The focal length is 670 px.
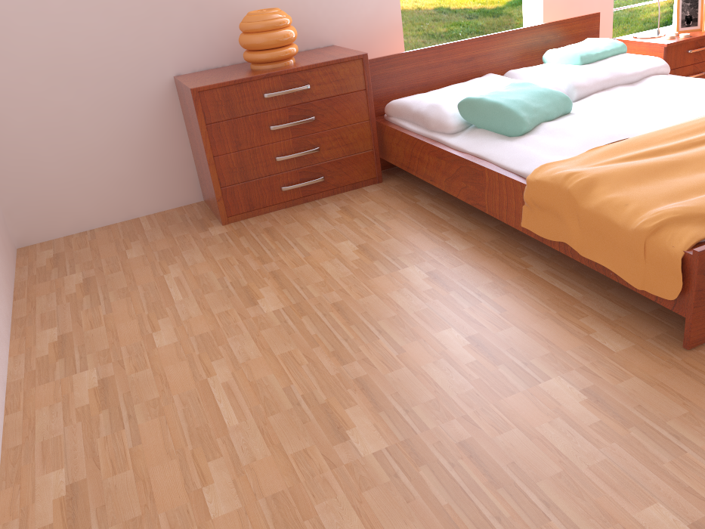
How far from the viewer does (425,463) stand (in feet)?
5.06

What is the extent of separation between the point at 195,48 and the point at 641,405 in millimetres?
2477

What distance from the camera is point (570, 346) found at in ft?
6.15

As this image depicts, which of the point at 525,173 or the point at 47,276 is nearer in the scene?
the point at 525,173

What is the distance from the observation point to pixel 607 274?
6.57 feet

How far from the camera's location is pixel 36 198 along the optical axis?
10.1 ft

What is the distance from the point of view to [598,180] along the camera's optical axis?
205 cm

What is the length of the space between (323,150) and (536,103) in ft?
3.21

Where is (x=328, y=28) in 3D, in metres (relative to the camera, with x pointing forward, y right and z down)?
(3.34, -0.12, -1.17)

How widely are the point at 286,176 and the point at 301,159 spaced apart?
104 mm

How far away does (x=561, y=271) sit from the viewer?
226 centimetres

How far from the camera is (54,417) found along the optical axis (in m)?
1.90

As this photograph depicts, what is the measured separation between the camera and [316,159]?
3127 mm

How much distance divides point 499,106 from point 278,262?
1.07m

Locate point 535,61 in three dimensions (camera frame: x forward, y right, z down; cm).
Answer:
(359, 98, -109)

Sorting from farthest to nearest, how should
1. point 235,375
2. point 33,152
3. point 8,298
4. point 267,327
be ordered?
1. point 33,152
2. point 8,298
3. point 267,327
4. point 235,375

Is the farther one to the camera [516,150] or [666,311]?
[516,150]

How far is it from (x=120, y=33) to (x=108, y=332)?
1.44 m

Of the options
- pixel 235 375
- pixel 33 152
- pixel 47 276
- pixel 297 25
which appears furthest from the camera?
pixel 297 25

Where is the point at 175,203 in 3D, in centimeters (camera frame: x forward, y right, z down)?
(335, -88, -30)

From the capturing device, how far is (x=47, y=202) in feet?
10.2

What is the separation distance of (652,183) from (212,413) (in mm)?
1460
